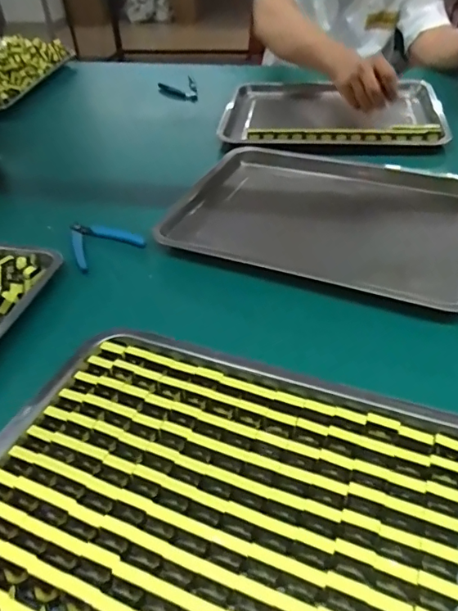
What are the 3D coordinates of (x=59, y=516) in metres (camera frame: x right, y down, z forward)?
(-0.115, 0.143, 0.319)

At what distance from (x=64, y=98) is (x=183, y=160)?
315 millimetres

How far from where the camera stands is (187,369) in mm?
422

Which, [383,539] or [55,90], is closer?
[383,539]

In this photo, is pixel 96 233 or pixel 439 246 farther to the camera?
pixel 96 233

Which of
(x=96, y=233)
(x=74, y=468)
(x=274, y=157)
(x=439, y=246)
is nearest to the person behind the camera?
(x=74, y=468)

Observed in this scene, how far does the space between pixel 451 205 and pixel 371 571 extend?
52.9cm

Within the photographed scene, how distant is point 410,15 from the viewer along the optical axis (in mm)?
1177

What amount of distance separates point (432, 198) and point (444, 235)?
0.098m

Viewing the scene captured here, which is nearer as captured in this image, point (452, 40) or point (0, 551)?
point (0, 551)

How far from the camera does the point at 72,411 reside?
1.273 ft

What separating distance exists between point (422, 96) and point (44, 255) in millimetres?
840

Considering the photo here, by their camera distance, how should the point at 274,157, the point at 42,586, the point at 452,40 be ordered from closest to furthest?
the point at 42,586 → the point at 274,157 → the point at 452,40

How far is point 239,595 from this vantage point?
278mm

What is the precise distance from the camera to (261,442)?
0.359m

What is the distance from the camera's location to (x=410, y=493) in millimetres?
321

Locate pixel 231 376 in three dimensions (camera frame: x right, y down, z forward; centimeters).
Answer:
(0.3, 6.3, 41.6)

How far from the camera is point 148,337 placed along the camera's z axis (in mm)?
460

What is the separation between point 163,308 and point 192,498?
0.269m

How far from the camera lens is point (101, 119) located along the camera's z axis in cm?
113.2

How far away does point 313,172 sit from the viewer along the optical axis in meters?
0.770

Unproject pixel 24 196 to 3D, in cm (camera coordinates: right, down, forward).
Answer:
(-34.8, -18.6, 80.0)

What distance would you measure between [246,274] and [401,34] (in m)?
1.041
